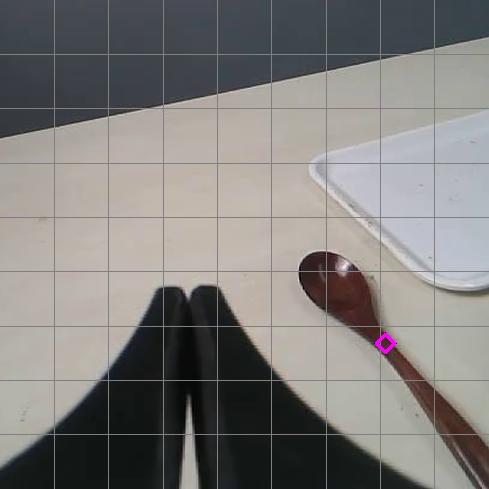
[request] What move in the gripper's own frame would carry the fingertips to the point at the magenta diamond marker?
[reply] 11.7 centimeters to the right; 14.2 centimeters down; 18.9 centimeters forward
